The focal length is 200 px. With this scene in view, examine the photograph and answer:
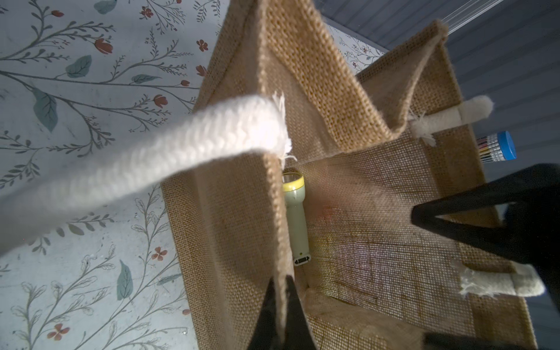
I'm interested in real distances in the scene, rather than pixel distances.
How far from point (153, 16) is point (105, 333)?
0.347 metres

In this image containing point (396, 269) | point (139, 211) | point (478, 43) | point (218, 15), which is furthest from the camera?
point (478, 43)

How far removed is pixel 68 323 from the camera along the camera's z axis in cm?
17.5

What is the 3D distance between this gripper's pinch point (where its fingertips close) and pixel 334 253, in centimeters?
16.3

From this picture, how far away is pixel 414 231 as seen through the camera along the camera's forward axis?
18.2 cm

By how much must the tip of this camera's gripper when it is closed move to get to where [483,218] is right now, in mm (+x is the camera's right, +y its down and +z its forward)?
(139, -23, 38)

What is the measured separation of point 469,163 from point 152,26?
0.370m

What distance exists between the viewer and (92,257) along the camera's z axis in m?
0.190

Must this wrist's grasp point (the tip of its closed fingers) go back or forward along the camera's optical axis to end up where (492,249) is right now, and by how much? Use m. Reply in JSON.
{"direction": "forward", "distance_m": 0.030}

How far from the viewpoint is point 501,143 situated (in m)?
0.466

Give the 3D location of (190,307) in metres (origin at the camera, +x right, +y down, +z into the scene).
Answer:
(-0.101, 0.142, 0.223)

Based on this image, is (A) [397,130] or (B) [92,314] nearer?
(A) [397,130]

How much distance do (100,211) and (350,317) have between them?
27.5 centimetres

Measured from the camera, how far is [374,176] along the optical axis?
0.638 feet

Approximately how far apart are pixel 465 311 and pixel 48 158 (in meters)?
0.391

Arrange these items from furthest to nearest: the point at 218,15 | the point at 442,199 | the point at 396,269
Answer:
1. the point at 218,15
2. the point at 396,269
3. the point at 442,199

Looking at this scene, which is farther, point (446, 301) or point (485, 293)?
point (446, 301)

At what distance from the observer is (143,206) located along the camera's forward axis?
0.219 meters

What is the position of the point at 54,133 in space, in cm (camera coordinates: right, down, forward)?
(-21.8, -3.8, 19.0)

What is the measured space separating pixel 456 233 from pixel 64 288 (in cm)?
32.4

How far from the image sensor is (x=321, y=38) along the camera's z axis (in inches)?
2.86

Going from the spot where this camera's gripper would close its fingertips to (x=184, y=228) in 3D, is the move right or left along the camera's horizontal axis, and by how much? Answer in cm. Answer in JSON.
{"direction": "left", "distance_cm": 10.2}

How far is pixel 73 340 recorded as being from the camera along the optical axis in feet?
0.573

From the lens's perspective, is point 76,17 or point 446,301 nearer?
point 446,301

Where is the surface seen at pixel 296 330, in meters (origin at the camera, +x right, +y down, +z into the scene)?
(0.006, 0.048, 0.064)

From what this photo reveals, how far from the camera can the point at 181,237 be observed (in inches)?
8.49

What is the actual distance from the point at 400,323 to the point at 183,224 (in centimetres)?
23.6
